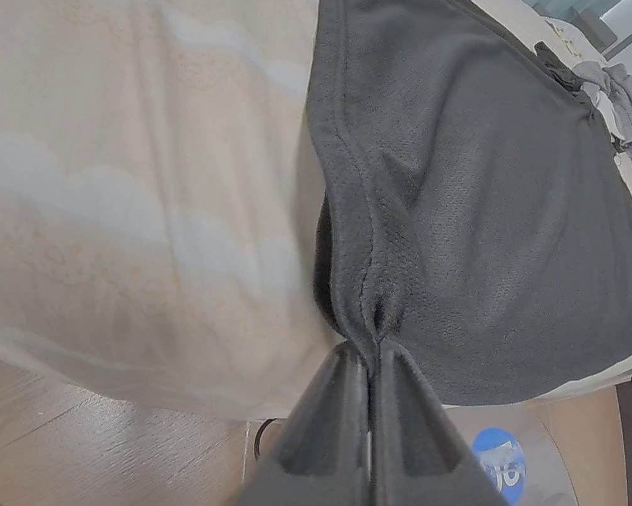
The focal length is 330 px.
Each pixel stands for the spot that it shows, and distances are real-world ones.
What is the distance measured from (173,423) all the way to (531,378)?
42.9 cm

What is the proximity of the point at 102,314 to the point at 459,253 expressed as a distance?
0.454 ft

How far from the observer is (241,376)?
0.384ft

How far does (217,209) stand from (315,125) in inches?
1.94

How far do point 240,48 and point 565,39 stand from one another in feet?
5.36

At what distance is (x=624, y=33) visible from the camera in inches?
39.11

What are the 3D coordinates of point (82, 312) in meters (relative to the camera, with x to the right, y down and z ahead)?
(-0.069, 0.020, 0.090)

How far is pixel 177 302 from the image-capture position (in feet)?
0.30

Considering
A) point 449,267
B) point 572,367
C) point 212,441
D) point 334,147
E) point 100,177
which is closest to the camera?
point 100,177

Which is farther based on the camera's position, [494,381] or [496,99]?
[496,99]

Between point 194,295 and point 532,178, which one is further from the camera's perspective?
point 532,178

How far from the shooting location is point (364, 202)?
0.350 ft

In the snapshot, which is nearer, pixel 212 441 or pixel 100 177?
pixel 100 177

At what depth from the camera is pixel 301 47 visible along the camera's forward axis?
0.13 m

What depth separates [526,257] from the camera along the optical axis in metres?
0.16

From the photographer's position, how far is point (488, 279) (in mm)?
146

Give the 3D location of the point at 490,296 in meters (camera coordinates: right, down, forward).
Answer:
(0.082, 0.024, 0.144)

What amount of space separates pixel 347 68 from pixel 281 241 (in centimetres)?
9.0

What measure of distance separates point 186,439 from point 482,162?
18.66 inches

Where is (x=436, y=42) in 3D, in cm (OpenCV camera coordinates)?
(8.2, -14.5, 18.7)

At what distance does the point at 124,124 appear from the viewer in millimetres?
82

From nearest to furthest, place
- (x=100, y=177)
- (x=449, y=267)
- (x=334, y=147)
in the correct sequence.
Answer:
(x=100, y=177) < (x=334, y=147) < (x=449, y=267)

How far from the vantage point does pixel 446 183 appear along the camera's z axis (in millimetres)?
149
